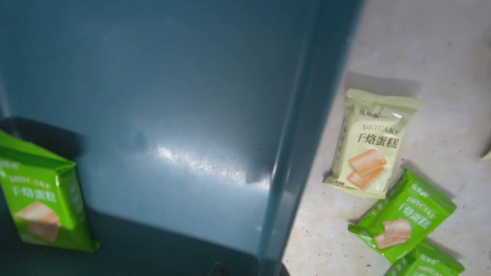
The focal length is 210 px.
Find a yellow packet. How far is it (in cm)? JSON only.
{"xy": [378, 116], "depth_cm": 16.5}
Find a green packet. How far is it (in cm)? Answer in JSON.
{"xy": [37, 177], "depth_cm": 13.4}
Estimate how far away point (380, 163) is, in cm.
17.4
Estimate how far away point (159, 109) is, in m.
0.126
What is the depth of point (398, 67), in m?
0.167
